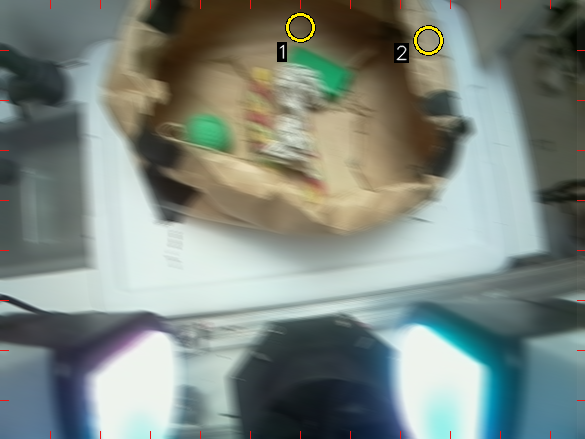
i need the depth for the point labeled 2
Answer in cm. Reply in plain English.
Somewhere near 20 centimetres.
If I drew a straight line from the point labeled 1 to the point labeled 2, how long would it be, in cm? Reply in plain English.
Roughly 15 centimetres.
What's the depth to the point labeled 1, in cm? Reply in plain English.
Looks like 30 centimetres.
